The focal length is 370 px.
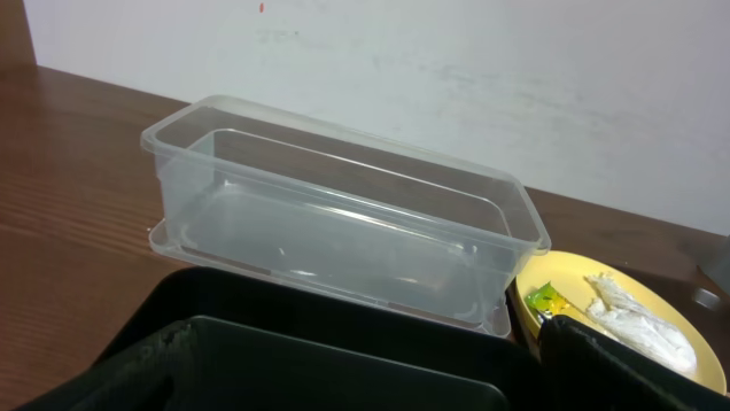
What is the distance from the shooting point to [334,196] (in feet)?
0.884

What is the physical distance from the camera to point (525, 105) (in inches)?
21.68

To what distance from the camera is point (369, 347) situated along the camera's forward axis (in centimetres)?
27.9

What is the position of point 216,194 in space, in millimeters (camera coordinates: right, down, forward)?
(-116, -8, 290)

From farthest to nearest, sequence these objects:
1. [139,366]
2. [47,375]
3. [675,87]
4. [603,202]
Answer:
[603,202]
[675,87]
[47,375]
[139,366]

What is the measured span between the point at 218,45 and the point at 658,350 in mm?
633

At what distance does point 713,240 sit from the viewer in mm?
610

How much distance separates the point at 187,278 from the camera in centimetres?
25.8

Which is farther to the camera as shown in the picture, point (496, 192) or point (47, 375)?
point (496, 192)

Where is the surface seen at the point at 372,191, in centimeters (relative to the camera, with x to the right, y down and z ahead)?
(0.8, -1.6, 40.8)

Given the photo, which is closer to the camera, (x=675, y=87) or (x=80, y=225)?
(x=80, y=225)

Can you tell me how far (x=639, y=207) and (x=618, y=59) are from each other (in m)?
0.264

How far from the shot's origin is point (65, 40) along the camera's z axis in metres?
0.555

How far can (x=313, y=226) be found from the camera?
294 millimetres

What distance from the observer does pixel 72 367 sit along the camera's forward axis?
22.9 cm

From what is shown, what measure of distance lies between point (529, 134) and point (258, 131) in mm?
412

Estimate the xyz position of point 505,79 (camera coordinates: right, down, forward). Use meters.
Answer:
(0.202, -0.181, 0.534)

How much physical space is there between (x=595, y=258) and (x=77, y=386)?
53.7 cm

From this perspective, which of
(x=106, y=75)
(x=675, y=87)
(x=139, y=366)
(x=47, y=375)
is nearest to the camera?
(x=139, y=366)

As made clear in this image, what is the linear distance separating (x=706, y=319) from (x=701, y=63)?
346 mm

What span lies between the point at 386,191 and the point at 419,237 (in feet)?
0.435

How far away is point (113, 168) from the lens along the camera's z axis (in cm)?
40.9

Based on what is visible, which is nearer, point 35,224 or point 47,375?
point 47,375
